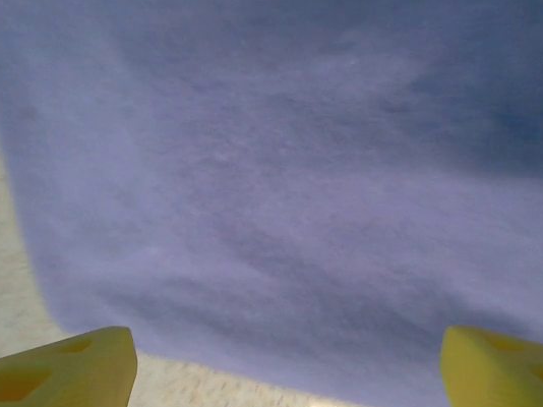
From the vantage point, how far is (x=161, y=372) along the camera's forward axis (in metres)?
0.241

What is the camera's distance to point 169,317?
22.1 centimetres

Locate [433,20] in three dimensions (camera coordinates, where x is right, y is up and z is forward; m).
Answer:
(0.053, 0.059, 0.127)

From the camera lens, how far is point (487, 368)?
2.87 inches

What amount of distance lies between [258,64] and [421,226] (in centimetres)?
8.8

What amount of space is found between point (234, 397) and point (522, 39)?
0.217 meters

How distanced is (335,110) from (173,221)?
0.096 metres

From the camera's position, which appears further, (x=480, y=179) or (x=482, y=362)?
(x=480, y=179)

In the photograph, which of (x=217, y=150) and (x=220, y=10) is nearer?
(x=220, y=10)

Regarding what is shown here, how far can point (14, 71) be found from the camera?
7.79 inches

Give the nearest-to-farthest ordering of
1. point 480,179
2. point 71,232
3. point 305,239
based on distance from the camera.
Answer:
point 480,179, point 305,239, point 71,232

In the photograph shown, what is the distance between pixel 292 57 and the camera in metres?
0.147

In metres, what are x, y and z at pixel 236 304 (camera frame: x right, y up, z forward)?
(-0.017, -0.050, 0.199)

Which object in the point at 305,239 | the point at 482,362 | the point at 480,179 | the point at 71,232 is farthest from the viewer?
the point at 71,232

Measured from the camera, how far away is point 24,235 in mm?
240

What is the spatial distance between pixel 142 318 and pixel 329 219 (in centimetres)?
13.0

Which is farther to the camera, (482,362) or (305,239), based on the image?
(305,239)

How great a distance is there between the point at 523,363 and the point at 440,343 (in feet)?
0.345

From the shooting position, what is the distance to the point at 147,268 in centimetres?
21.3

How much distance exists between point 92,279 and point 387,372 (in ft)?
0.553

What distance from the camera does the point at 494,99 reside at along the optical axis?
5.04 inches

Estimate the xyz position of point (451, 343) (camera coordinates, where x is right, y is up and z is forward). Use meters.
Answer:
(0.040, -0.031, 0.088)

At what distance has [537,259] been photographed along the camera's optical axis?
0.464 feet
